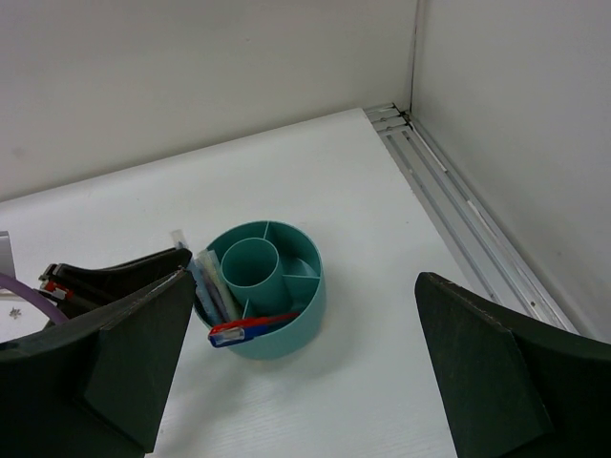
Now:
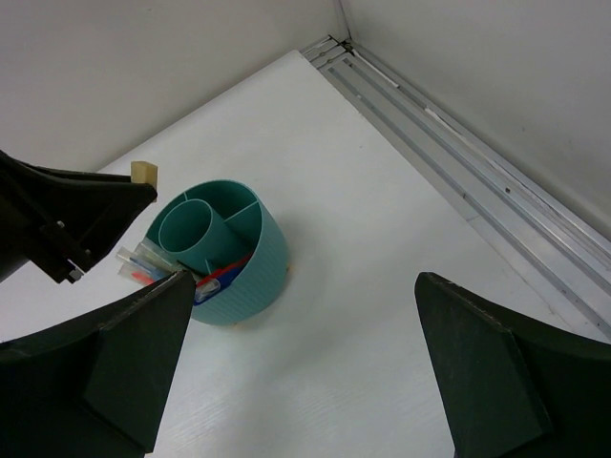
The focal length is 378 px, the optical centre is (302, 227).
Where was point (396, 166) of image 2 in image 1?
[436, 250]
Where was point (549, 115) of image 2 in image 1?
[586, 251]
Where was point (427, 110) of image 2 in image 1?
[469, 202]
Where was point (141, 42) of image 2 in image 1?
[229, 65]
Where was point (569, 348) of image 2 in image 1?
on the gripper
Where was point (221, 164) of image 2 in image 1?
[270, 196]
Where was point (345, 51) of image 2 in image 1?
[405, 123]
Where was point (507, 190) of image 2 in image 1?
[532, 303]
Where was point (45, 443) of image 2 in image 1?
on the gripper
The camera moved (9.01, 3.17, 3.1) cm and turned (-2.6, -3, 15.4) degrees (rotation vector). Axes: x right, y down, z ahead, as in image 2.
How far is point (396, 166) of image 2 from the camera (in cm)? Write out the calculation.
Same point in image 1: (436, 250)
Lens distortion: small
Corrected for the turn = (436, 250) rotated by (2.6, 3, -15.4) degrees = (458, 193)
Shift in x = 458 - 396 = 62 px
Pixels from centre = 458 - 302 = 156 px
Depth = (focal length × move right - pixels from centre × move ahead) / shift = (378 × 9.01 - 156 × 3.1) / 62 = (3405.78 - 483.6) / 62 = 2922.18 / 62 = 47.1 cm
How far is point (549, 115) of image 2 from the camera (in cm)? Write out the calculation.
Same point in image 1: (586, 251)
Lens distortion: small
Corrected for the turn = (586, 251) rotated by (2.6, 3, -15.4) degrees = (613, 152)
Shift in x = 613 - 549 = 64 px
Pixels from centre = 613 - 302 = 311 px
Depth = (focal length × move right - pixels from centre × move ahead) / shift = (378 × 9.01 - 311 × 3.1) / 64 = (3405.78 - 964.1) / 64 = 2441.68 / 64 = 38.2 cm
